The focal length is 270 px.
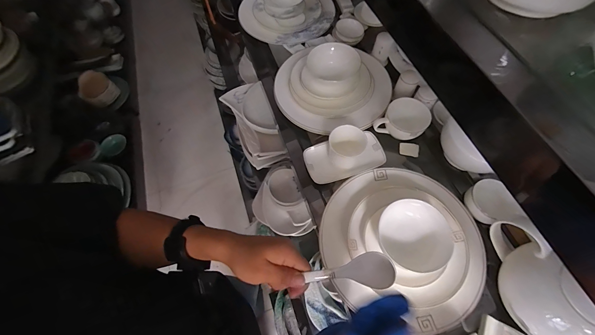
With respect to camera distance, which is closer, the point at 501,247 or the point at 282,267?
the point at 282,267

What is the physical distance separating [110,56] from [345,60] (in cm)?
181.0

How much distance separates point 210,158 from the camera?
1896 mm

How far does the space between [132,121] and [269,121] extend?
1.440 meters

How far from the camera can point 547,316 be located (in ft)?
1.231

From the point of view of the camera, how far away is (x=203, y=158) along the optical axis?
74.57 inches

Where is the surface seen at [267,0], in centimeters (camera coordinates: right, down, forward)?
(-8.3, -45.8, 73.4)

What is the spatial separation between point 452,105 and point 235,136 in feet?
4.529

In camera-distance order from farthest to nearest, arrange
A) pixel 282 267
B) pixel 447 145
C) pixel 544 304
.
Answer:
pixel 447 145 → pixel 544 304 → pixel 282 267

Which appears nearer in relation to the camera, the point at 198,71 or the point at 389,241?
the point at 389,241

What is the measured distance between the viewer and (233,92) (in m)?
0.895

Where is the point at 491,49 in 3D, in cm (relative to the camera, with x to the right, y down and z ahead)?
(19.0, -11.6, 26.3)

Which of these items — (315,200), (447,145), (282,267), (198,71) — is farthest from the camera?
(198,71)

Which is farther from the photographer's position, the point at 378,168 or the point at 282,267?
the point at 378,168

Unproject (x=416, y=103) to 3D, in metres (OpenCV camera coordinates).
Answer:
(0.239, -0.129, 0.539)

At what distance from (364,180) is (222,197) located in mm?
1215

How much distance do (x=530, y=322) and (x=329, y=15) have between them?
784 mm

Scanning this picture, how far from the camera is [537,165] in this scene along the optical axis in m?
0.369

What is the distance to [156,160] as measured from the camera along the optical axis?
1833 millimetres

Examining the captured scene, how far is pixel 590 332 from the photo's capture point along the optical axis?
13.48 inches

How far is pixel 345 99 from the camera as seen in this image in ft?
1.882

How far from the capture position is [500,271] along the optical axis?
1.395ft

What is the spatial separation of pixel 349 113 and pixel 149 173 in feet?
5.542
